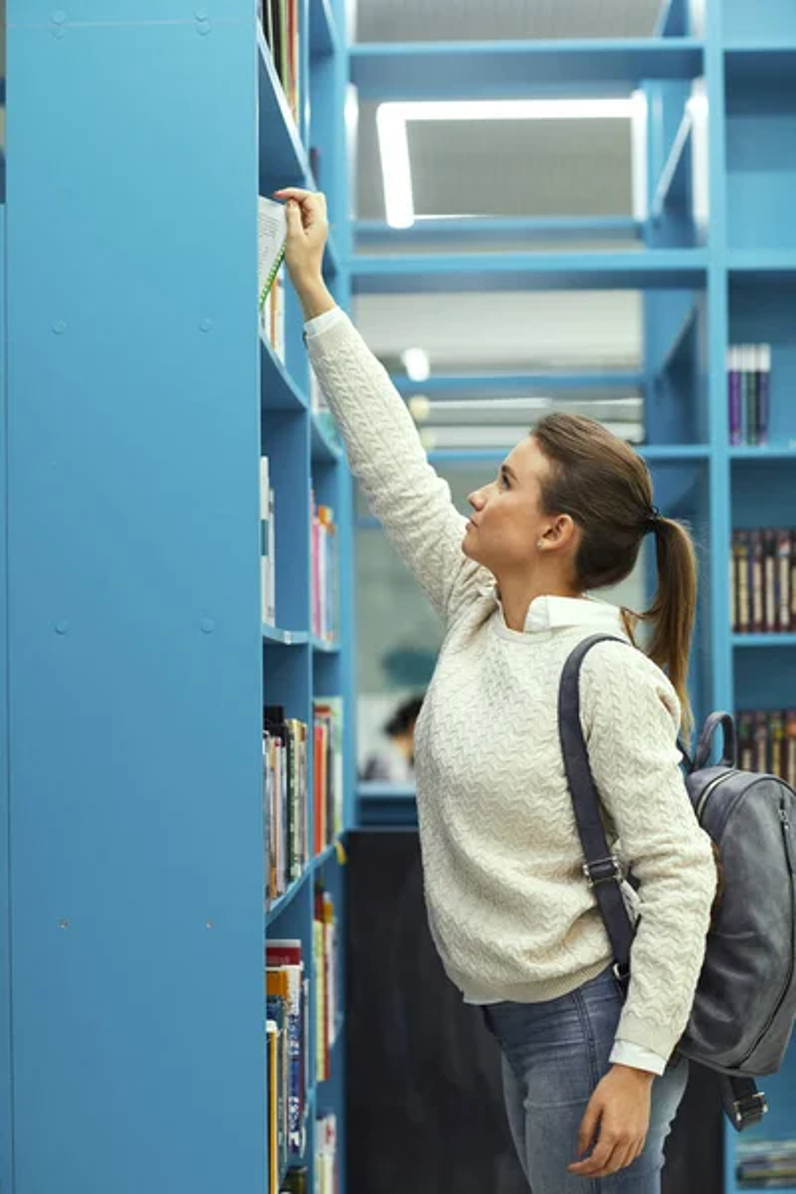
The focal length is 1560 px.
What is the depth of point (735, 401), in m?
4.406
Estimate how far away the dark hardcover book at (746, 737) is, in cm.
444.5
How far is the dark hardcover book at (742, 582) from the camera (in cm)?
438.3
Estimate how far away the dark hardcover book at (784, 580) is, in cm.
439.5
